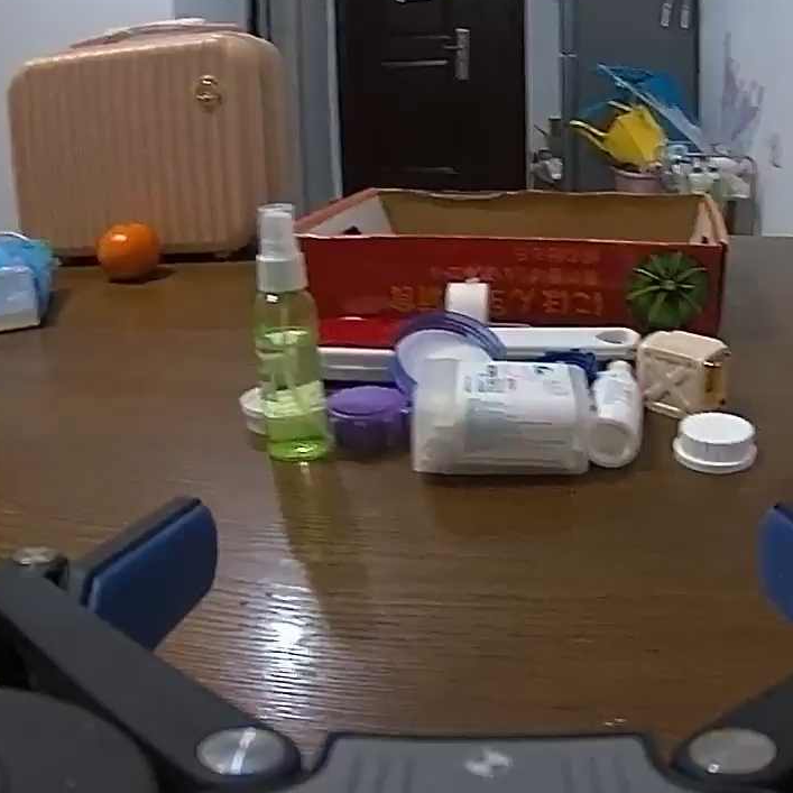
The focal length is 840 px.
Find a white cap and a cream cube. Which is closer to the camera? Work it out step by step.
White cap: pixel (717, 441), depth ≈ 39.6 cm
Cream cube: pixel (683, 370), depth ≈ 45.2 cm
Depths: 39.6 < 45.2
Closer: white cap
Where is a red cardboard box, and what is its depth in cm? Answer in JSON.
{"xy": [513, 274], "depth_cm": 58.8}
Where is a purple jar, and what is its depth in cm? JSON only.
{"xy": [370, 416], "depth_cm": 43.0}
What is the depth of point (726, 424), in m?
0.41
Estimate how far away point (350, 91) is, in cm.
503.3
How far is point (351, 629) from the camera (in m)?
0.29
